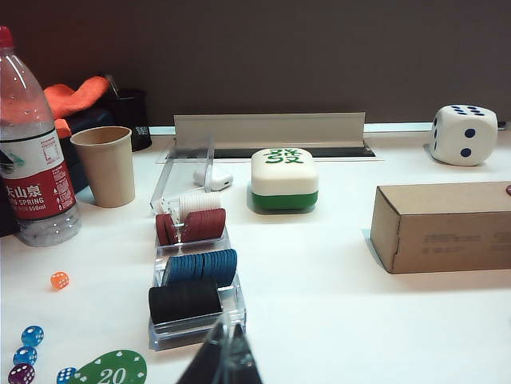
Input: Compute the distance between the fingertips and the bottle. Answer in m. Digits only.
Output: 0.365
Input: How far forward of the tool tip is the box at column 429, row 227, along the tool axis (m)? Digits only.
Output: 0.219
Input: If I wanted my jaws lined up with the box at column 429, row 227, how far would I slide sideways (m)? Digits only. Use signs: + is right.
Output: +0.164
